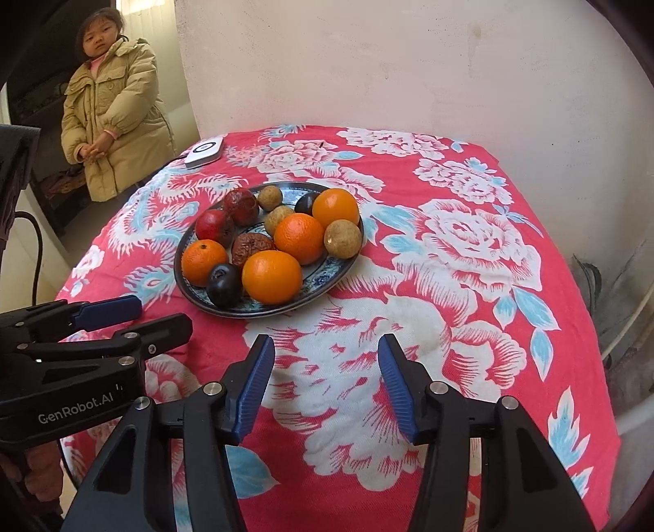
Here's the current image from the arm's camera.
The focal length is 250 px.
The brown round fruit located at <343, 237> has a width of 0.023 metres.
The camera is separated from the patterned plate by 0.164 metres.
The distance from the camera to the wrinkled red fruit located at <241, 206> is 0.189 metres.
